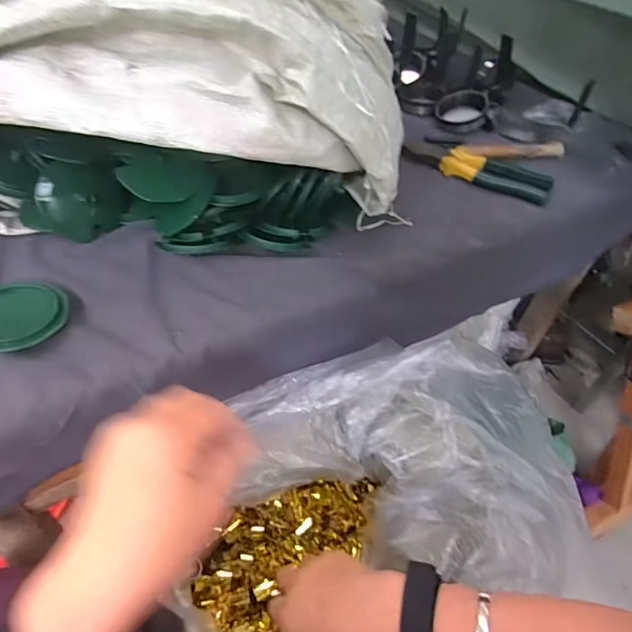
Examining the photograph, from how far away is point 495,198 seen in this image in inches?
21.25

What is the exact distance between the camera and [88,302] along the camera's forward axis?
1.222 ft

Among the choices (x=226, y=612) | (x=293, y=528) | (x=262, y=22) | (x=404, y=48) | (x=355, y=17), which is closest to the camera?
(x=262, y=22)

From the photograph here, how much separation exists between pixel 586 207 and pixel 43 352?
0.629 m

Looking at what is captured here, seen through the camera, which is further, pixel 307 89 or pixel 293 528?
pixel 293 528

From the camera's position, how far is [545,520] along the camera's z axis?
40.4cm

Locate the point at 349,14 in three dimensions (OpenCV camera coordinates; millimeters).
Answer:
(27, -244, 368)

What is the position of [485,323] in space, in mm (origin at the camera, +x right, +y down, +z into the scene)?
(314, 14, 847)

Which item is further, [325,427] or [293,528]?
[293,528]

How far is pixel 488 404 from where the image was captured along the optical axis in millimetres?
460

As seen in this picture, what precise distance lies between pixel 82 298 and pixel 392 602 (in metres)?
0.335

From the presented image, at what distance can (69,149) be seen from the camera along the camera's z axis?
39.3 centimetres

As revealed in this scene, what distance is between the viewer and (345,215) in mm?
473

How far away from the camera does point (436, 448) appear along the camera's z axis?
1.395ft

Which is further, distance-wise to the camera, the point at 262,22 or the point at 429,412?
the point at 429,412

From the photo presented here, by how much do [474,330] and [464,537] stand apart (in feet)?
1.575

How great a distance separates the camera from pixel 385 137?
15.98 inches

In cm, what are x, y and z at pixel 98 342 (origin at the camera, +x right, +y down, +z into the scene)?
(-16.7, 2.1, 34.5)

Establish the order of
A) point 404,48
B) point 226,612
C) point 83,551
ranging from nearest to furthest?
point 83,551 → point 226,612 → point 404,48

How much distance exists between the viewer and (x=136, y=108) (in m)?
0.325

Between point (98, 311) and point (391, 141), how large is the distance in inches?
11.62

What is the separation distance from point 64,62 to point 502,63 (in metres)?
0.560

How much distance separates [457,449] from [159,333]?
0.289 m
